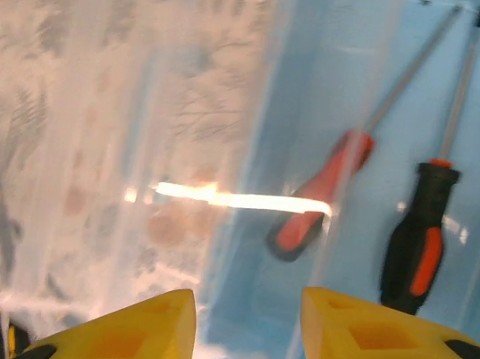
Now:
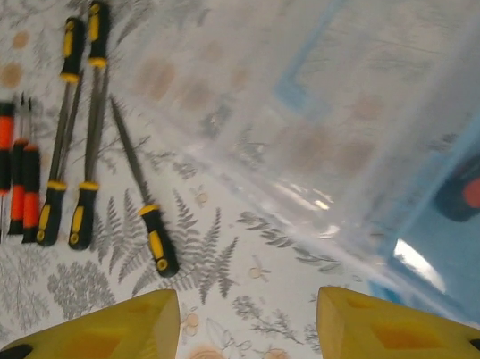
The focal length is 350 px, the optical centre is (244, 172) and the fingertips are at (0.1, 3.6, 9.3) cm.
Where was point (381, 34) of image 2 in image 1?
[193, 107]
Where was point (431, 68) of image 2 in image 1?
[243, 125]
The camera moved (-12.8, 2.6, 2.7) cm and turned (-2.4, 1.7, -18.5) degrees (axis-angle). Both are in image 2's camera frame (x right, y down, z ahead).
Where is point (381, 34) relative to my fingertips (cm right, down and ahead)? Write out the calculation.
Same point in image 1: (193, 107)
Lens distortion: small
Corrected for the turn = (193, 107) rotated by (2.4, -1.7, 18.5) degrees = (208, 77)
Parallax in x = 208 - 381 = -173 px
Pixels from centre = 208 - 244 = -36 px
Depth = (focal length * move right - pixels from centre * move ahead) / parallax = (350 * (-12.8) - (-36) * 2.7) / (-173) = (-4480 - (-97.2)) / (-173) = -4382.8 / (-173) = 25.3 cm
Right of the camera ≈ 10.0 cm
Down from the camera ≈ -10.1 cm
From the fingertips = (right, down, depth) - fingertips = (10.0, -10.1, 25.3) - (0.1, 3.6, 9.3) = (9.9, -13.7, 16.0) cm
Between the fingers? no
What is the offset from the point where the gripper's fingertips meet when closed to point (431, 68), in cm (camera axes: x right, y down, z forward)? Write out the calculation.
Same point in image 1: (243, 125)
Lens distortion: small
Corrected for the turn = (243, 125) rotated by (2.4, -1.7, 18.5) degrees = (250, 111)
Parallax in x = 250 - 431 = -181 px
Pixels from centre = 250 - 244 = 6 px
Depth = (focal length * move right - pixels from centre * move ahead) / parallax = (350 * (-12.8) - 6 * 2.7) / (-181) = (-4480 - 16.2) / (-181) = -4496.2 / (-181) = 24.8 cm
Right of the camera ≈ 13.4 cm
Down from the camera ≈ -7.5 cm
From the fingertips = (right, down, depth) - fingertips = (13.4, -7.5, 24.8) - (0.1, 3.6, 9.3) = (13.3, -11.1, 15.5) cm
Between the fingers? no
